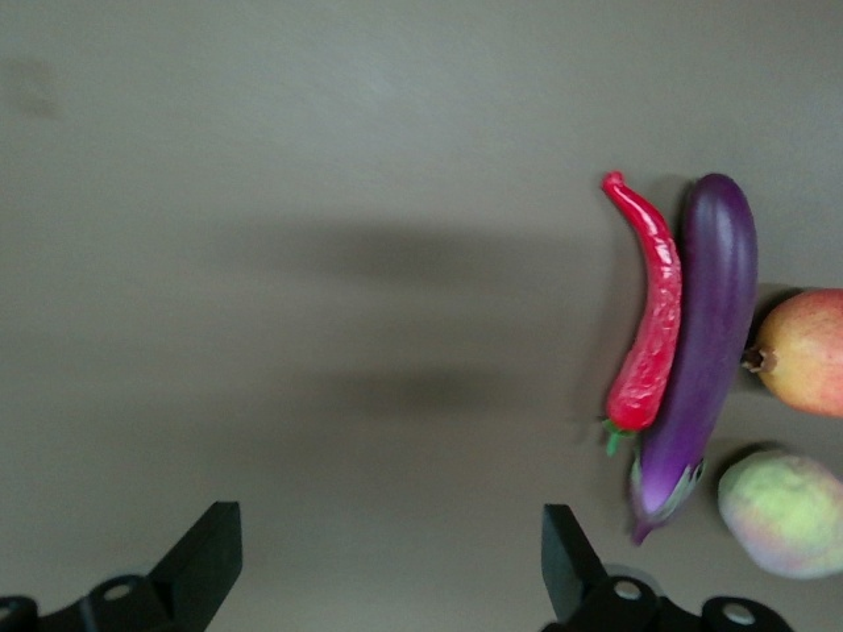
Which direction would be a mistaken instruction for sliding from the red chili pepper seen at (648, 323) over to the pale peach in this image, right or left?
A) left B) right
A
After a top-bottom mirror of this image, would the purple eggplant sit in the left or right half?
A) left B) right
B
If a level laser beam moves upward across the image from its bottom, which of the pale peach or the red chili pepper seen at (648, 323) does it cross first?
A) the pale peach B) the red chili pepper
A
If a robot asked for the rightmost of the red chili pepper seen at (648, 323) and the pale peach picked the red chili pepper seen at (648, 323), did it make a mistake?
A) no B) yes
B
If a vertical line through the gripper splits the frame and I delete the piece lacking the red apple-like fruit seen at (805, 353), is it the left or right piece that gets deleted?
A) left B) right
A
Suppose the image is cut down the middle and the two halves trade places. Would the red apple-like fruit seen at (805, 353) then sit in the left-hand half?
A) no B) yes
B
